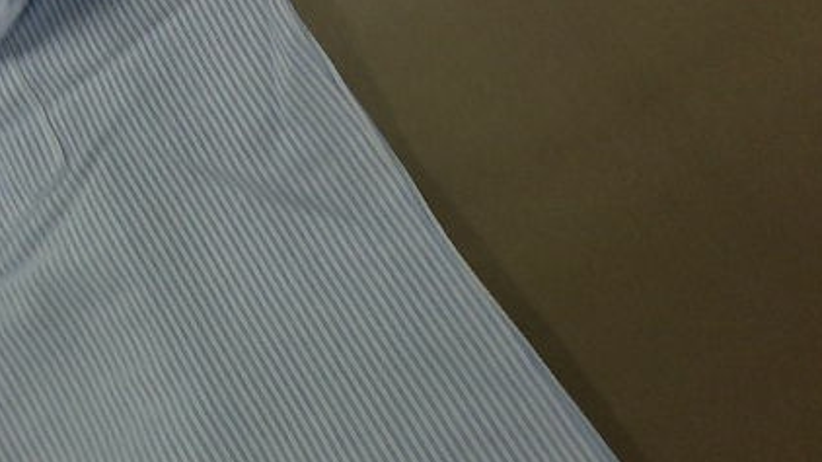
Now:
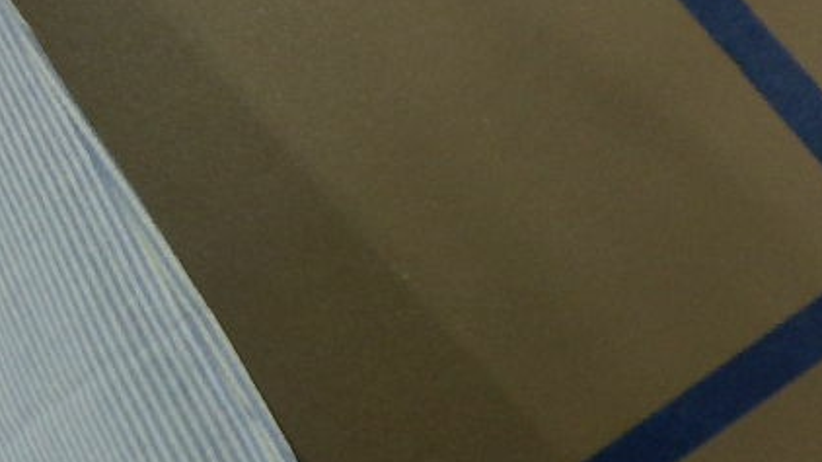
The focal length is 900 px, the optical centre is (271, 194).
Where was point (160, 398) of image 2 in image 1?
out of view
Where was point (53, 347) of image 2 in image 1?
out of view
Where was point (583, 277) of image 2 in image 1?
out of view
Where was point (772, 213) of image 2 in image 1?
out of view
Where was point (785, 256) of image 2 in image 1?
out of view
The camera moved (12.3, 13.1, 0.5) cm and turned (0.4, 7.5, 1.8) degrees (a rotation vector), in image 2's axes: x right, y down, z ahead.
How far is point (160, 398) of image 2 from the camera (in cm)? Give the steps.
In image 1: out of view, so can't triangulate
Depth by eye ≈ 18.6 cm
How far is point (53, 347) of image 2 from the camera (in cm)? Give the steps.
In image 1: out of view, so can't triangulate
Depth by eye ≈ 19.6 cm
